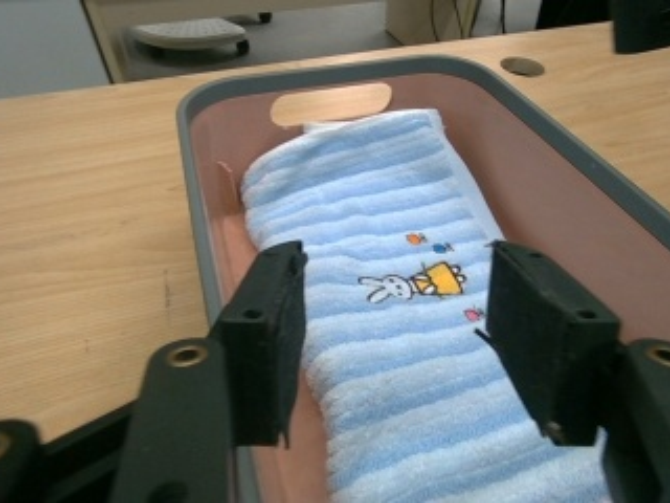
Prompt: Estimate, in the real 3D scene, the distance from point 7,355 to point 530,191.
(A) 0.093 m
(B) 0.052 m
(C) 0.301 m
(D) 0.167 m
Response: C

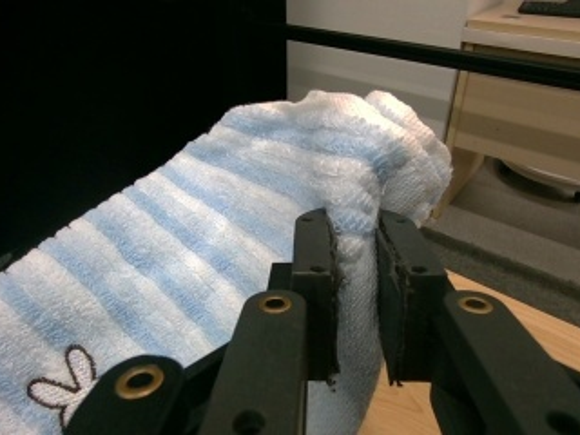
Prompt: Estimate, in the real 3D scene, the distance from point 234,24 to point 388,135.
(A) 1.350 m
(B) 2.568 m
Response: A

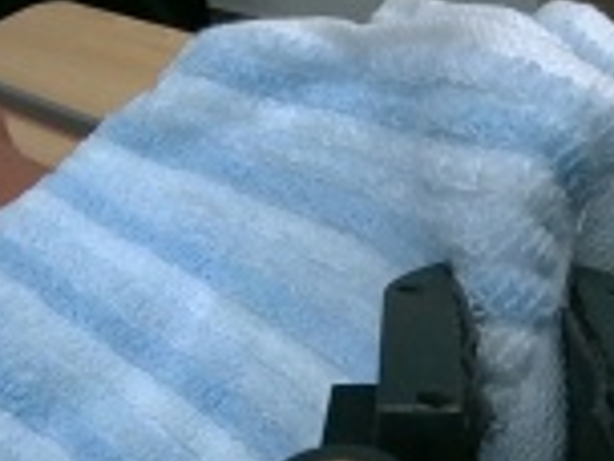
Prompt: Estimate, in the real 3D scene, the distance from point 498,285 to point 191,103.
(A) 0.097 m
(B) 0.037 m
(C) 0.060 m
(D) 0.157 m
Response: A

